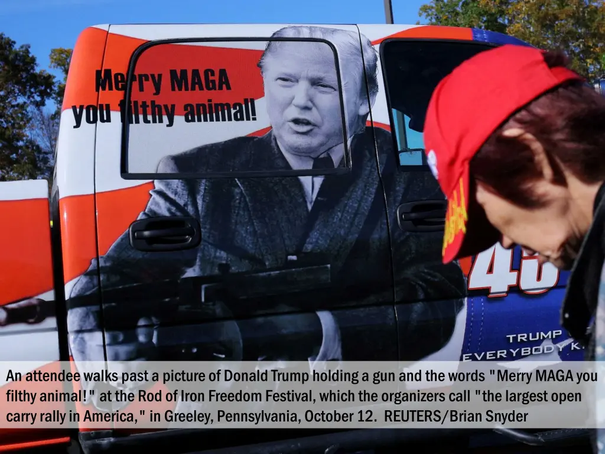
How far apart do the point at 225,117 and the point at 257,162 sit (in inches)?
8.9

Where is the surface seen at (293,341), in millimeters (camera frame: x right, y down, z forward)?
(-34, 452, 2654)

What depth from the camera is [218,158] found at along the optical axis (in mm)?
2723

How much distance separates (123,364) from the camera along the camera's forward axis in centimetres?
253

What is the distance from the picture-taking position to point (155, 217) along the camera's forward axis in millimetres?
2605

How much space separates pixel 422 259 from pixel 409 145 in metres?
0.51

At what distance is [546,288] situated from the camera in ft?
9.65

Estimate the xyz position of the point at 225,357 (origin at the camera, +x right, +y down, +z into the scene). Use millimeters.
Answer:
(-296, 506, 2609)

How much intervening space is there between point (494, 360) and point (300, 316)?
889 millimetres

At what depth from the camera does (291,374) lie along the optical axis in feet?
8.73

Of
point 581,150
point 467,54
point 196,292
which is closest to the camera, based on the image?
point 581,150

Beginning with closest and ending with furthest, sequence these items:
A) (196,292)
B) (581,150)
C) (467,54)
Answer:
(581,150) → (196,292) → (467,54)

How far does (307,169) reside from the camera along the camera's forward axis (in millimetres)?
2787

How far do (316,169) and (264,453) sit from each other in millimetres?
1160

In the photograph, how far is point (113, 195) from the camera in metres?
2.59

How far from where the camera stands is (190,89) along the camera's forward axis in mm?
2734

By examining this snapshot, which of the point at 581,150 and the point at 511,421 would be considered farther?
the point at 511,421

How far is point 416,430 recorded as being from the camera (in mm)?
2844

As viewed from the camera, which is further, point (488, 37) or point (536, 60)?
point (488, 37)

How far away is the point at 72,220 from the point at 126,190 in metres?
0.23

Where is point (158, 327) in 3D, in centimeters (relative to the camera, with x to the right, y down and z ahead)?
(-55, 38, 257)

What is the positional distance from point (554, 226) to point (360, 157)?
5.65 feet

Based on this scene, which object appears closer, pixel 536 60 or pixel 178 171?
pixel 536 60
